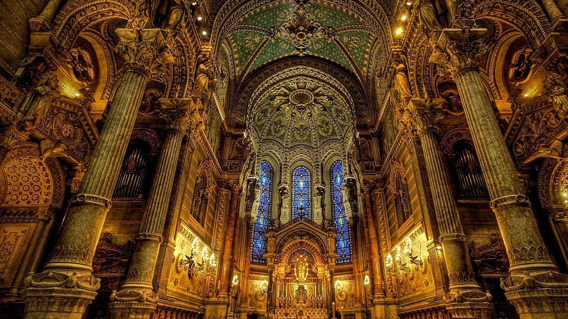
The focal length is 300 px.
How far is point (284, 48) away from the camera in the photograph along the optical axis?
2251 centimetres

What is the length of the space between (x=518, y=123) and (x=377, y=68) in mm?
10526

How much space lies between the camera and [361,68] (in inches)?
839

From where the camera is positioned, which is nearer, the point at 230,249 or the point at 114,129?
the point at 114,129

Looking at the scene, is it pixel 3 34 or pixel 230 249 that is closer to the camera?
pixel 3 34

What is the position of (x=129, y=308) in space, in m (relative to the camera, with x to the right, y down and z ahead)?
(-4.26, 4.15, 8.73)

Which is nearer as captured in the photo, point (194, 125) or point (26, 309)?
point (26, 309)

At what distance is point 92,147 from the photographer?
515 inches

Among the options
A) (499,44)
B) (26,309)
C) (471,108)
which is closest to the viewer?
(26,309)

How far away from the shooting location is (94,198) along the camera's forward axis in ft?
23.9

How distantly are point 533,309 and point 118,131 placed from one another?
33.4 ft

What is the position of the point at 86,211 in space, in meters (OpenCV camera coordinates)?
(-4.43, 1.18, 7.11)

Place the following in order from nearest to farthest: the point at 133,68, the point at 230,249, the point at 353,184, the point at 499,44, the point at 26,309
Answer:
1. the point at 26,309
2. the point at 133,68
3. the point at 499,44
4. the point at 230,249
5. the point at 353,184

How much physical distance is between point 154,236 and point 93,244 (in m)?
3.30

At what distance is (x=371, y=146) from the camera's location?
1986 cm

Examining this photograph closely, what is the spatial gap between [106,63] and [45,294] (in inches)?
443

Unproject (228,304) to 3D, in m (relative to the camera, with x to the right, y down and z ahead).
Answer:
(-2.88, 7.71, 16.36)

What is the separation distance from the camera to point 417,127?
1222 cm

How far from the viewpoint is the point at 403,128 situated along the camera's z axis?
13.6 meters

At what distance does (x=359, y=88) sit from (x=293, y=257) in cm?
1424

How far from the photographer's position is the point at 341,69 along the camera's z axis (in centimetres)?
2253

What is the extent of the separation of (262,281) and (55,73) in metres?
19.5

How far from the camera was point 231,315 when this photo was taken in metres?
17.1
